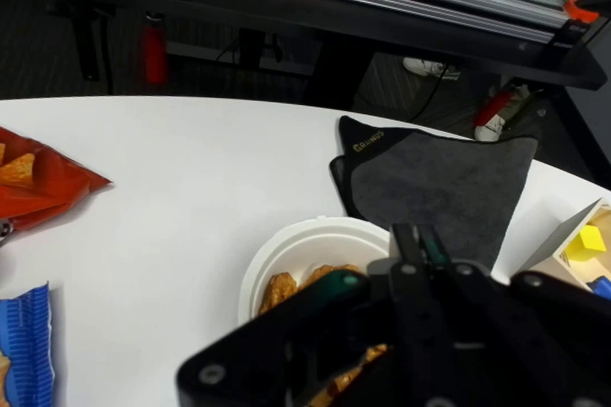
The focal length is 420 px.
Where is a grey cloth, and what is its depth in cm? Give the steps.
Pixel: (446, 182)
Opposite edges: (369, 158), (516, 205)
Size in the image = √((516 - 369)² + (205 - 158)²) = 154 px
Real size ≈ 17.4 cm
Distance = focal length × real size / size in the image = 420 × 17.4 / 154 = 47.5 cm
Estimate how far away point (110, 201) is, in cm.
33.4
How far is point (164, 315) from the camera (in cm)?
30.3
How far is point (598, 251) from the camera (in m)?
0.45
